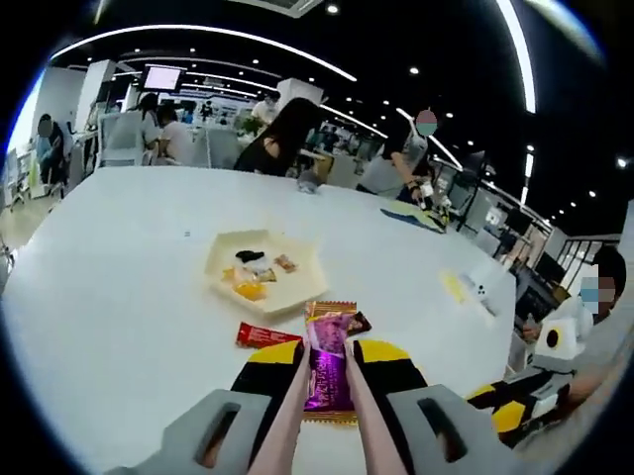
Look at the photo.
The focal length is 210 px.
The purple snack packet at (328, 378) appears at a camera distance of 9 cm.
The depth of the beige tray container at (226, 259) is 34 cm.
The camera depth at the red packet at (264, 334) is 24 cm.
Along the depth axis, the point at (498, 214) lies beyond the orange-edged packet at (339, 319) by 383 cm.
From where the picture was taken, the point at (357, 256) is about 53 cm away.
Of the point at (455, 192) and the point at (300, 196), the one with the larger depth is the point at (455, 192).
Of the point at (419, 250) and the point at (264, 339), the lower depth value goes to the point at (264, 339).
